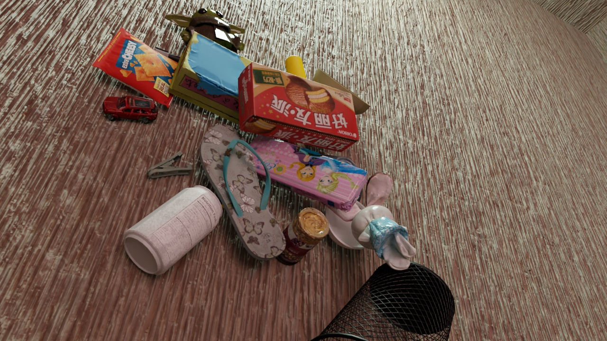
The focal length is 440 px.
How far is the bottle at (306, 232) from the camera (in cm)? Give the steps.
Endpoints: (276, 259), (323, 213)
Real size ≈ 10.8 cm
Apparent size = sqrt((323 - 276)^2 + (259 - 213)^2) = 66 px
Depth = focal length * real size / apparent size = 440 * 10.8 / 66 = 72.0 cm
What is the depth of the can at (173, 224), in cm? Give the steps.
Endpoints: (131, 260), (217, 198)
Real size ≈ 15.7 cm
Apparent size = sqrt((217 - 131)^2 + (260 - 198)^2) = 106 px
Depth = focal length * real size / apparent size = 440 * 15.7 / 106 = 65.2 cm
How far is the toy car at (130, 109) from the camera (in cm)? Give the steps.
Endpoints: (102, 106), (158, 111)
Real size ≈ 9.8 cm
Apparent size = sqrt((158 - 102)^2 + (111 - 106)^2) = 56 px
Depth = focal length * real size / apparent size = 440 * 9.8 / 56 = 77.0 cm
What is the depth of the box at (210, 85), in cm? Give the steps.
Endpoints: (171, 79), (238, 113)
Real size ≈ 14.9 cm
Apparent size = sqrt((238 - 171)^2 + (113 - 79)^2) = 75 px
Depth = focal length * real size / apparent size = 440 * 14.9 / 75 = 87.4 cm
